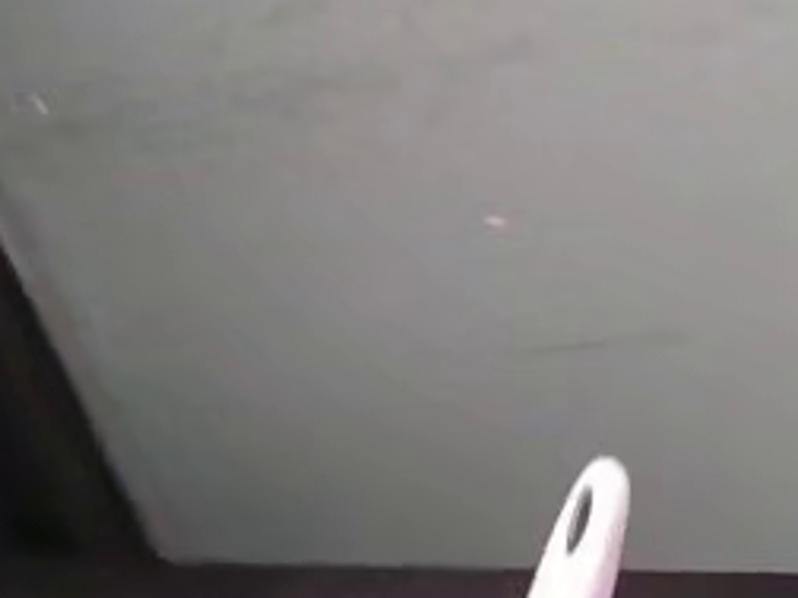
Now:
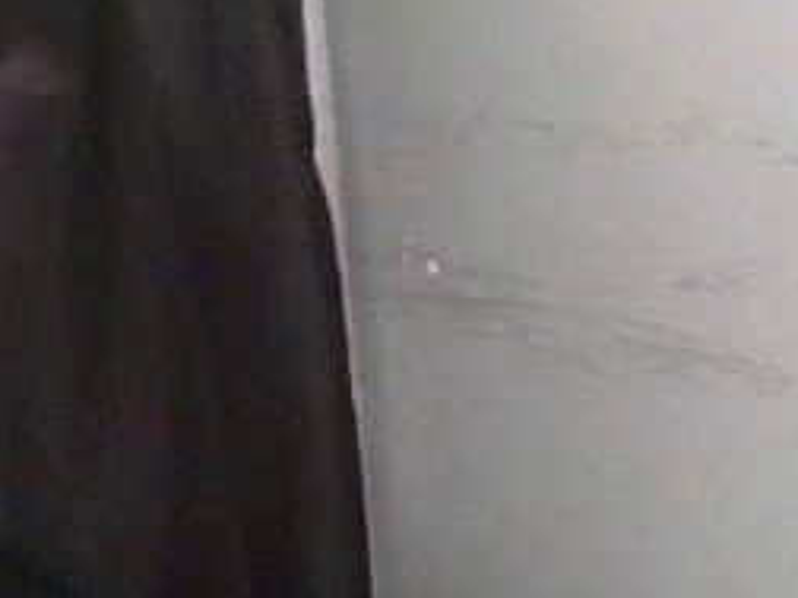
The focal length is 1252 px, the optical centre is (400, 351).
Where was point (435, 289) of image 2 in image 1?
[52, 127]
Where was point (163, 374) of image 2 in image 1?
out of view
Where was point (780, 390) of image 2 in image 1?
[396, 87]
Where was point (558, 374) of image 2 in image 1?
[197, 161]
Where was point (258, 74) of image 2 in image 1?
out of view
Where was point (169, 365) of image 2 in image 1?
out of view
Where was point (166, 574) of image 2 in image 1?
out of view
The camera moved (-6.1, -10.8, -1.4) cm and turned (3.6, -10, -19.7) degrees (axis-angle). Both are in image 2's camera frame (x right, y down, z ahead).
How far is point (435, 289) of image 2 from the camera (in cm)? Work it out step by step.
In image 1: (52, 127)
Lens distortion: small
Corrected for the turn = (52, 127) rotated by (-3.6, 10, 19.7) degrees = (355, 147)
Shift in y = 147 - 289 = -142 px
Pixels from centre = 147 - 351 = -204 px
Depth = (focal length * move down - pixels from centre * move ahead) / shift = (1252 * (-10.8) - (-204) * (-1.4)) / (-142) = (-13521.6 - 285.6) / (-142) = -13807.2 / (-142) = 97.2 cm
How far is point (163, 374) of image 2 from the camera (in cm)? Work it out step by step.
In image 1: out of view, so can't triangulate
Estimated depth ≈ 100.1 cm
